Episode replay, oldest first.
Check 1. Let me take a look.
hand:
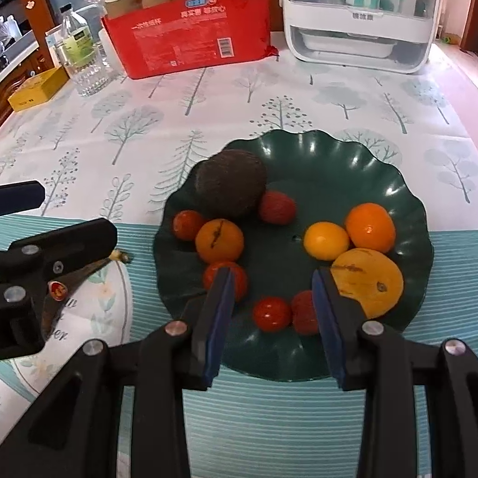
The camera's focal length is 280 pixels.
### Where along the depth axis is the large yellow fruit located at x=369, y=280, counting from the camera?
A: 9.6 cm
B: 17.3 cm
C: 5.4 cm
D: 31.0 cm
B

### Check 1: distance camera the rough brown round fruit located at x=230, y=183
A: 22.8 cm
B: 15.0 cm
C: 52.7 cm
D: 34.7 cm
A

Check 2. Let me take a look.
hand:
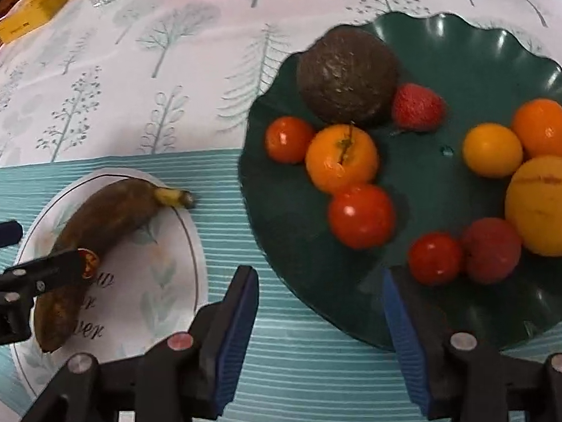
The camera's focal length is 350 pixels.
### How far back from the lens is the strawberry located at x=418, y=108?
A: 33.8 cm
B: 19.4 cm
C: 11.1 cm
B

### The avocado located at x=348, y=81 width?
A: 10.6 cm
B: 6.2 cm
B

